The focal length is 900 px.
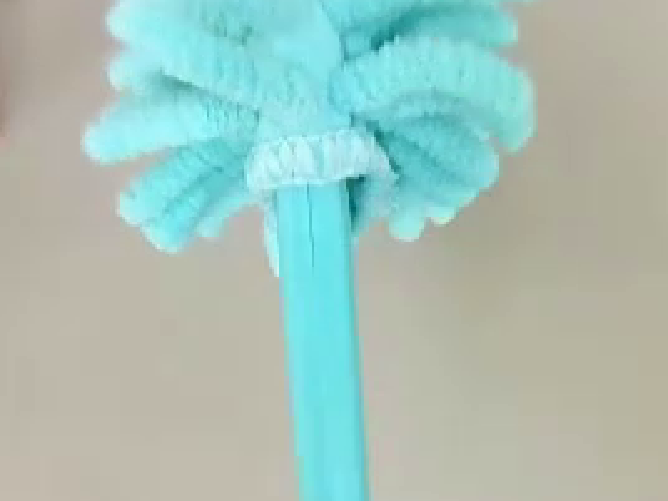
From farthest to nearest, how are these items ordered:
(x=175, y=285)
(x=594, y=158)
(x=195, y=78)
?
(x=175, y=285) > (x=594, y=158) > (x=195, y=78)

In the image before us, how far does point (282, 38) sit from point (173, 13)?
0.014 m

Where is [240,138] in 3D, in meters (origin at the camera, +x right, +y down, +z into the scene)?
(-0.012, -0.014, 0.113)

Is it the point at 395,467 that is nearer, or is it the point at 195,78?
the point at 195,78

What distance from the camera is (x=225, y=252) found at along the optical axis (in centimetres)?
44.5

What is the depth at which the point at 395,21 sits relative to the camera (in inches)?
4.46

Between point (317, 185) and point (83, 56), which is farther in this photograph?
point (83, 56)

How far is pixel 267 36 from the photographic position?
108mm

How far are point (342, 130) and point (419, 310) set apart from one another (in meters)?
0.340

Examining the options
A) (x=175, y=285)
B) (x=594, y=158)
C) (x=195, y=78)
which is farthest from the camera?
(x=175, y=285)

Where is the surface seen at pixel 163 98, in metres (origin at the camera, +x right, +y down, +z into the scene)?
(-0.022, -0.020, 0.116)

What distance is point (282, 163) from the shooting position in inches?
4.20

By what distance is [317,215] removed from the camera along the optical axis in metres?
0.109

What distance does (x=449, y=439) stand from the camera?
46.8 centimetres

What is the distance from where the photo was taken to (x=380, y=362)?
1.500 ft

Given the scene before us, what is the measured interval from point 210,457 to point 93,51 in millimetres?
230

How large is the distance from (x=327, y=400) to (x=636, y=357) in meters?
0.361

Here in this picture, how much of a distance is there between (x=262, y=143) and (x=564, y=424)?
0.385m

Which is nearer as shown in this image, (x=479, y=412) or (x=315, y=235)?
(x=315, y=235)

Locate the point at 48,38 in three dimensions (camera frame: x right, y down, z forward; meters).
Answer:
(-0.136, -0.105, 0.416)

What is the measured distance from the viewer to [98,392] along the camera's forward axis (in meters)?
0.488

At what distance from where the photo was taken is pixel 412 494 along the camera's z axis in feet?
1.589

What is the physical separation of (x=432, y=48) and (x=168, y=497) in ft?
1.466
